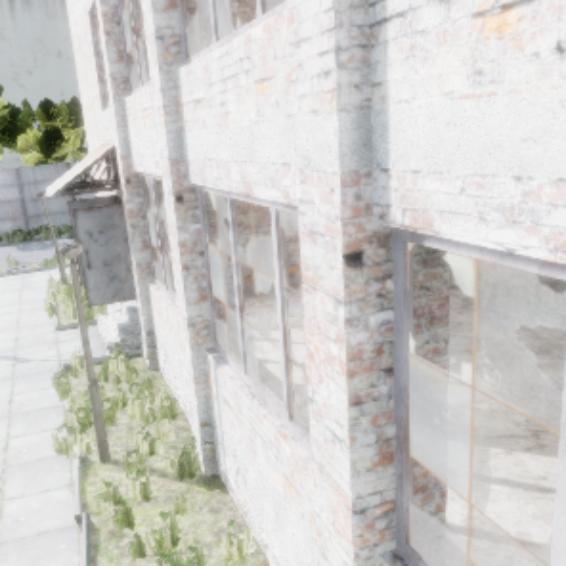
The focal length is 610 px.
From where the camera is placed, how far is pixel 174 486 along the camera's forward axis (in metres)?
8.28

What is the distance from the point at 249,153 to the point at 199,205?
250cm

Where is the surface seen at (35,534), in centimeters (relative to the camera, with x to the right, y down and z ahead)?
(-317, 321, 732)

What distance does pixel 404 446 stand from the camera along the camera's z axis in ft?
12.5

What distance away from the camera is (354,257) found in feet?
11.6

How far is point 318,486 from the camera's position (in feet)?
14.4

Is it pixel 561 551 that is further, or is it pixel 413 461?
pixel 413 461

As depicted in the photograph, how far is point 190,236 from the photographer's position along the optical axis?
774cm

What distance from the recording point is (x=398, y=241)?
11.6ft

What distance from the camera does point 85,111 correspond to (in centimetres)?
1928

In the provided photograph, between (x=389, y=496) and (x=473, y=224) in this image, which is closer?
(x=473, y=224)

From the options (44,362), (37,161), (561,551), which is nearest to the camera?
(561,551)

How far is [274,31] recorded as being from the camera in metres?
4.42

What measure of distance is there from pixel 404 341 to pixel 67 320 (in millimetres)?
14635

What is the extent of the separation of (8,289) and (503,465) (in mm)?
18840

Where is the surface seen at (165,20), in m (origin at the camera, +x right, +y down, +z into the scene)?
(-1.40, -3.01, 7.12)

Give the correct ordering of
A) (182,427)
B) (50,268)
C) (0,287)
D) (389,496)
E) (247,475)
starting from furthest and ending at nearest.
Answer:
(50,268) > (0,287) > (182,427) > (247,475) > (389,496)

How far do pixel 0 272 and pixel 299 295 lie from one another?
1557cm

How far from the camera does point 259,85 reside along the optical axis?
4.84 metres

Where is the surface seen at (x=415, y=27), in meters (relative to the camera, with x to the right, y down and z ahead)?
(0.58, -1.15, 2.93)

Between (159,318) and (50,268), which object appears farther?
(50,268)

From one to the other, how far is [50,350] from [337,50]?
41.7ft

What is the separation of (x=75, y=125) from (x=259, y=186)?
3853cm
